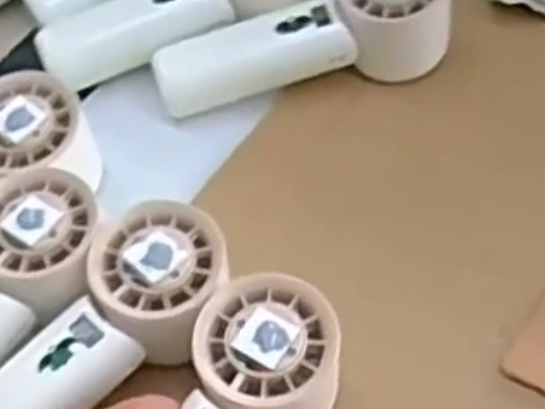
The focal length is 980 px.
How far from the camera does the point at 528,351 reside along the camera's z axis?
0.43 m

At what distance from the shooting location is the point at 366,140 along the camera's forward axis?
1.689ft

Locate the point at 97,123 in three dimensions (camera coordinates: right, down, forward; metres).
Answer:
(-0.093, -0.043, 0.518)

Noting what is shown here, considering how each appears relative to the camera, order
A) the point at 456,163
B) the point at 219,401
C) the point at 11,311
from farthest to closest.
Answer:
the point at 456,163 > the point at 11,311 > the point at 219,401

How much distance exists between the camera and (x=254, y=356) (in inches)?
14.77

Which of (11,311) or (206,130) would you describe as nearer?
(11,311)

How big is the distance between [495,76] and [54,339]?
274 mm

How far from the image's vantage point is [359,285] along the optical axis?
457mm

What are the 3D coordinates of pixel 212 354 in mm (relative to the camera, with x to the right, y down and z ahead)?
(-24, 59, 383)

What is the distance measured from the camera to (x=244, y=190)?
0.50m

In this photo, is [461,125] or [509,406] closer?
[509,406]

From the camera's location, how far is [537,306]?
1.458 ft

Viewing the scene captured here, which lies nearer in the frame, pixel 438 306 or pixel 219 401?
pixel 219 401

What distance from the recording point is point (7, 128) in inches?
17.68

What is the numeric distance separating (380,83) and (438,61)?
34 millimetres

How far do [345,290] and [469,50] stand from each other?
16.8cm

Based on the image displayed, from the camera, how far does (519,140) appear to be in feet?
1.66

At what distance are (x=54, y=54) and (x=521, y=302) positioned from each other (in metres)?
0.27

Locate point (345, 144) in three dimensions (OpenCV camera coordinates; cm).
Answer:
(3.8, -3.1, 51.3)

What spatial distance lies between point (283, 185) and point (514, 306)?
131 mm

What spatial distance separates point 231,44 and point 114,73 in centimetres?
6.6

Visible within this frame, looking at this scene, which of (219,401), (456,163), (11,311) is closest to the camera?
(219,401)

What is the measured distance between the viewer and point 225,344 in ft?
1.25
